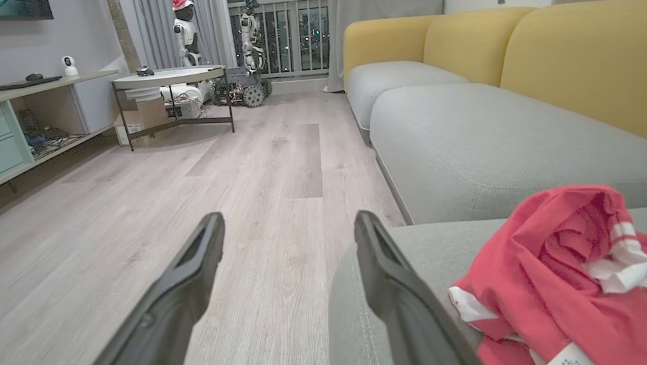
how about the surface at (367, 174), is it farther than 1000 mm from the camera Yes
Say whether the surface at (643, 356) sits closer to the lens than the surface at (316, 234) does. Yes
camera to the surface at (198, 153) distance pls It's about 1979 mm away.
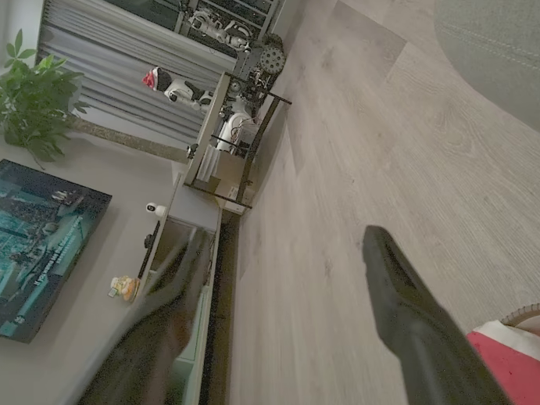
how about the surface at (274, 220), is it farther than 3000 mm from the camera No
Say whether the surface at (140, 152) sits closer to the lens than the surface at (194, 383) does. No
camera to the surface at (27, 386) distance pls It's about 1736 mm away.
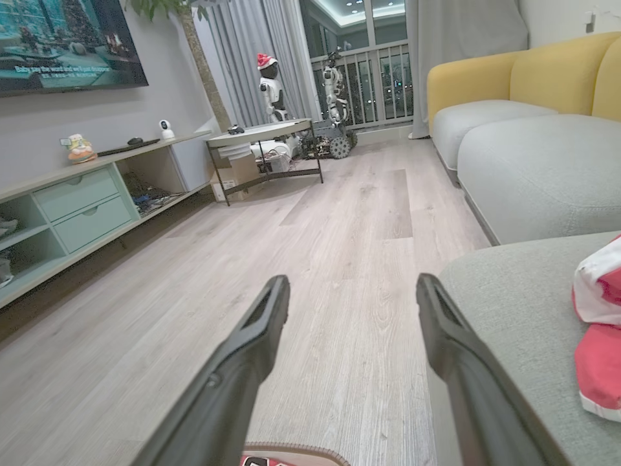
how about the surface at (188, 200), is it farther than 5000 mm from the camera No
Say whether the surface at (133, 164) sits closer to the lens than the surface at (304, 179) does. Yes
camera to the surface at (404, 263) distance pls It's about 1154 mm away.
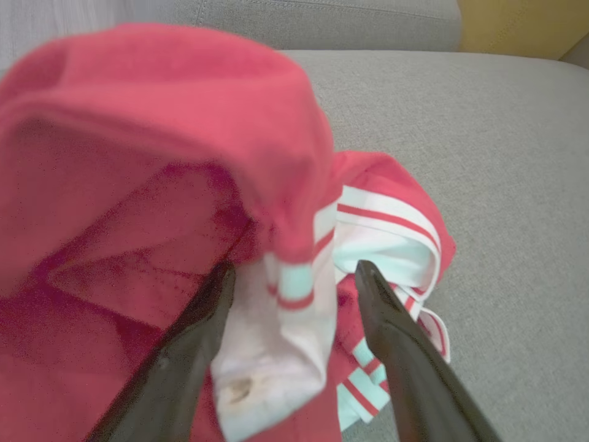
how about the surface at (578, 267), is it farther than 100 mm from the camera Yes
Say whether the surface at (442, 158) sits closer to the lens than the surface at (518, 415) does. No
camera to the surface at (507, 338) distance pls It's about 248 mm away.
